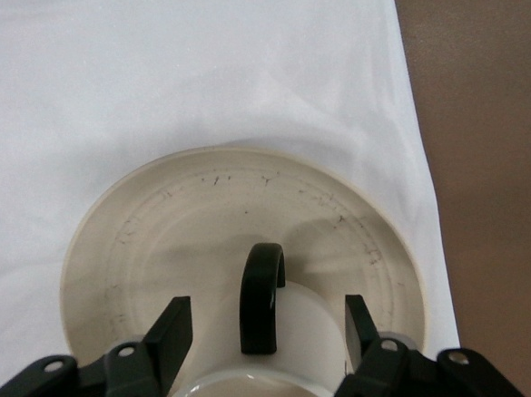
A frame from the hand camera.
### Give the along-axis distance from the fingertip plane to the gray plate located at <180, 215>.
0.062 m

### Say whether the mug located at <306, 325> is less than 0.06 m from the pincer tips. True or false?
True

### Work out how much the end effector should move sideways and vertically to point at the gray plate located at <180, 215>.
0.059 m to the left, then 0.031 m up

